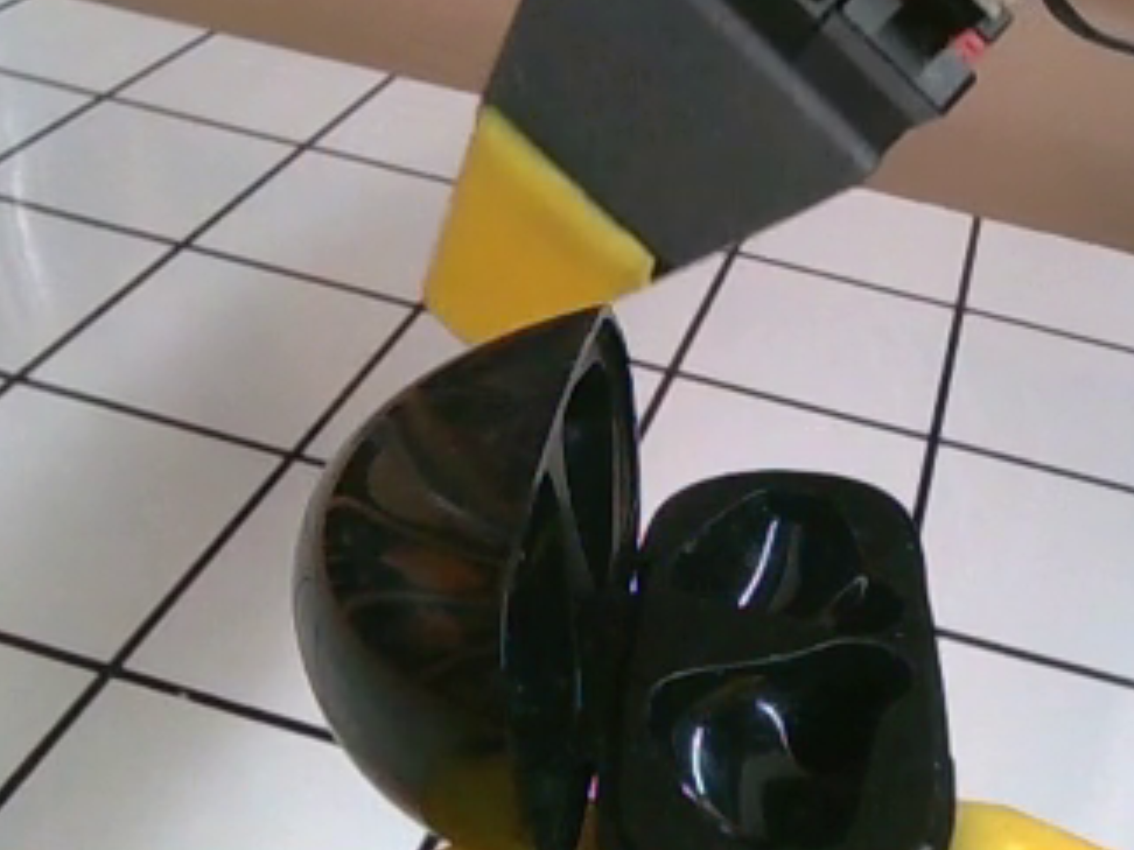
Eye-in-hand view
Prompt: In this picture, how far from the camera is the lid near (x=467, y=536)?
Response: Roughly 3 in from the viewpoint.

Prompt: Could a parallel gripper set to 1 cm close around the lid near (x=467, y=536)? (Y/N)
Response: N

